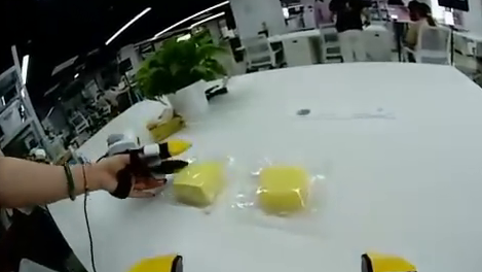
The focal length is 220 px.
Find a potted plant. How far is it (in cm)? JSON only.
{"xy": [182, 63], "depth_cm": 65.1}
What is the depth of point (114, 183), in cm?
33.7
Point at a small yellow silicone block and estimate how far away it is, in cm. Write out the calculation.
Position in the image: (283, 192)
Endpoints: (258, 190), (307, 190)
Size in pixels = 307 − 258 = 49 px
Real size ≈ 7.4 cm
Depth = focal length × real size ÷ size in pixels = 220 × 7.4 ÷ 49 = 33.2 cm
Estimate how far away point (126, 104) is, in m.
4.549
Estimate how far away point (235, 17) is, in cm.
468.9
